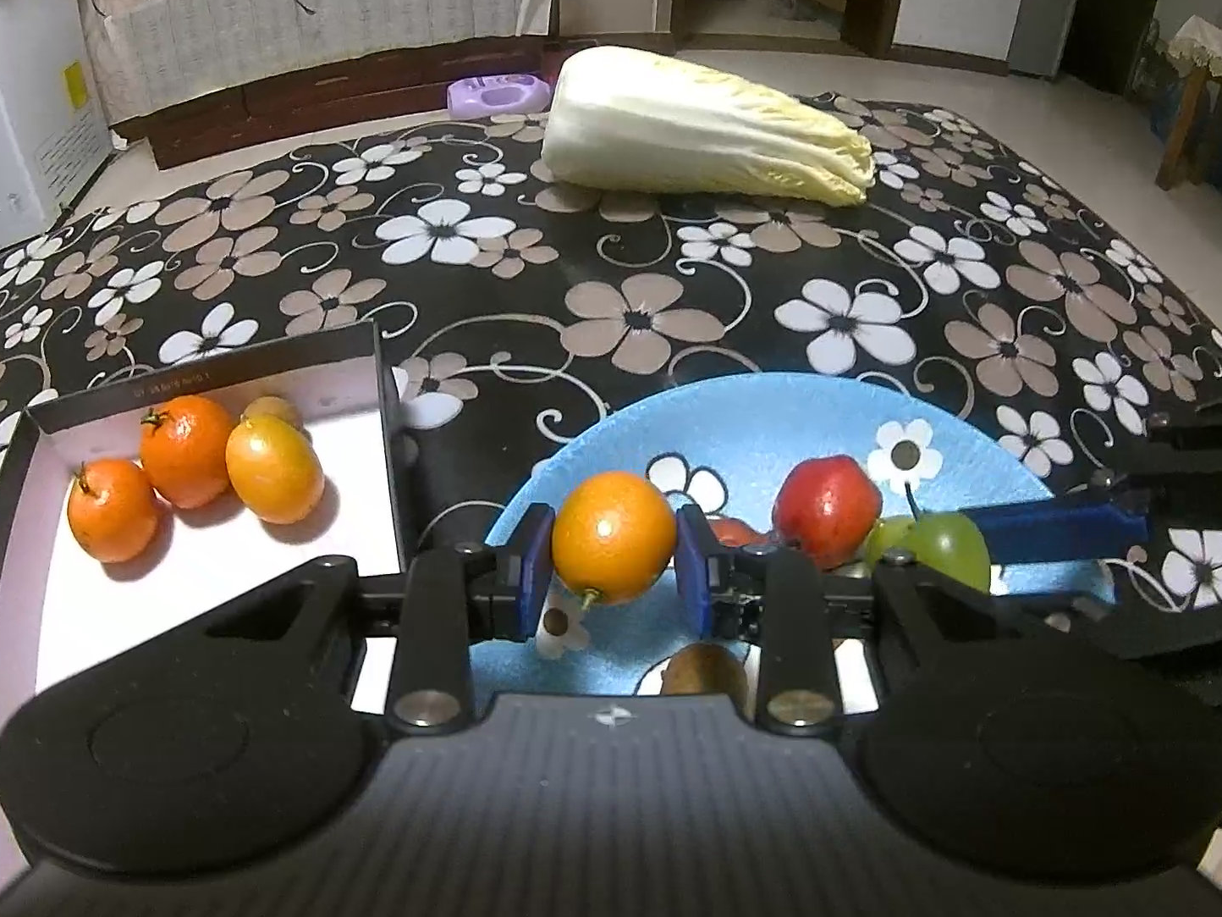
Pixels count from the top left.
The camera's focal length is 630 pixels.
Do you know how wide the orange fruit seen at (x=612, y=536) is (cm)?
~3.1 centimetres
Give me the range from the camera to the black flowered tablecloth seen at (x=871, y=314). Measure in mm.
~305 millimetres
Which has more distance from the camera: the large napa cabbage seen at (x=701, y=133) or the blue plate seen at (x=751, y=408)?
the large napa cabbage
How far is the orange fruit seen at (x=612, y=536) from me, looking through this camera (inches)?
~5.5 inches
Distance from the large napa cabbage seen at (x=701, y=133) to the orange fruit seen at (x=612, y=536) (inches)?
~10.3 inches
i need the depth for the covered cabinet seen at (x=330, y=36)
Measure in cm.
~133.8 centimetres
